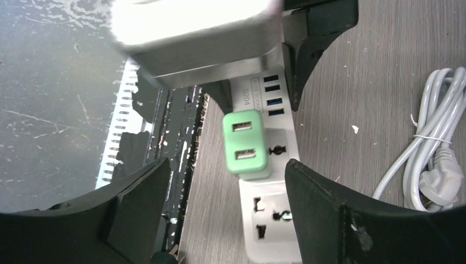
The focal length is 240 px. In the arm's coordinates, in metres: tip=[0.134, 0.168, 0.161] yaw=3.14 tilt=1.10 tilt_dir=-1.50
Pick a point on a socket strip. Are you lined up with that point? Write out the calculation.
Socket strip: at (259, 90)
Where the gripper would land if it went straight down: (225, 163)
Offset right in the image ≈ 0.023 m
Offset up in the image ≈ 0.066 m
Image right, in the arm's axes = (cos(yaw), sin(yaw)) = (cos(3.14), sin(3.14)) = (-1.000, 0.002)
Image up, in the arm's axes = (-sin(yaw), cos(yaw)) = (-0.002, -1.000)
Move = offset right · image right + offset up · image up = 0.023 · (-1.000, 0.002) + 0.066 · (-0.002, -1.000) = (-0.023, -0.066) m
Goal = tip + move = (0.134, 0.168) + (-0.023, -0.066) = (0.111, 0.102) m
Length of the move = √((-0.023)² + (-0.066)²) = 0.070 m
Lined up (within 0.02 m)? 0.070 ≥ 0.02, so no
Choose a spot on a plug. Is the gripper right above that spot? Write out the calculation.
Plug: at (440, 180)
Where the gripper would land if it went straight down: (225, 163)
Offset right in the image ≈ 0.191 m
Offset up in the image ≈ -0.009 m
Image right, in the arm's axes = (cos(yaw), sin(yaw)) = (cos(3.14), sin(3.14)) = (-1.000, 0.002)
Image up, in the arm's axes = (-sin(yaw), cos(yaw)) = (-0.002, -1.000)
Move = offset right · image right + offset up · image up = 0.191 · (-1.000, 0.002) + (-0.009) · (-0.002, -1.000) = (-0.191, 0.009) m
Goal = tip + move = (0.134, 0.168) + (-0.191, 0.009) = (-0.057, 0.177) m
Length of the move = √((-0.191)² + 0.009²) = 0.191 m
Lined up (within 0.02 m)? 0.191 ≥ 0.02, so no
